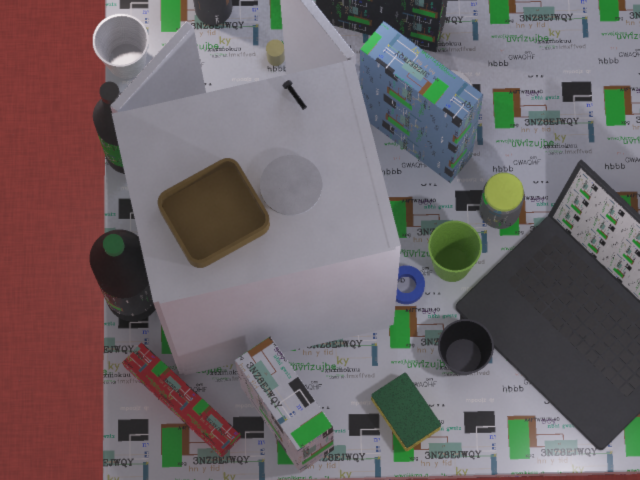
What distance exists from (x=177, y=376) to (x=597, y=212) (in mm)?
705

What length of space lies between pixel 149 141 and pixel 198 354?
1.399 feet

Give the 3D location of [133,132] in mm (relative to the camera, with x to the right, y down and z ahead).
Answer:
(-262, -151, 3037)

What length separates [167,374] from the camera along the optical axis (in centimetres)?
339.5

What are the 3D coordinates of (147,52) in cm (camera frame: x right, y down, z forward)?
(-28.6, -31.1, 357.9)

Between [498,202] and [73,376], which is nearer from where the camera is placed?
[498,202]

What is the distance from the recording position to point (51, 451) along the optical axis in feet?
13.673

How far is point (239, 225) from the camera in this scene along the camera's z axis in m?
2.996

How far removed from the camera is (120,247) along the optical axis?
316.7cm

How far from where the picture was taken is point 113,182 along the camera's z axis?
3.519 metres

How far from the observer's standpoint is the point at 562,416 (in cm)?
340.8

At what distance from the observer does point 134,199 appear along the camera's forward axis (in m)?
3.011

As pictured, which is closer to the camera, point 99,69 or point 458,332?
point 458,332

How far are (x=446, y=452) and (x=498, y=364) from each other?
0.165m

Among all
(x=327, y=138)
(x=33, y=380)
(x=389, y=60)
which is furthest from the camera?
(x=33, y=380)

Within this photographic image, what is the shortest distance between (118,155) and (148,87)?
354 mm

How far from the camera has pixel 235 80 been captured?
356.4 cm
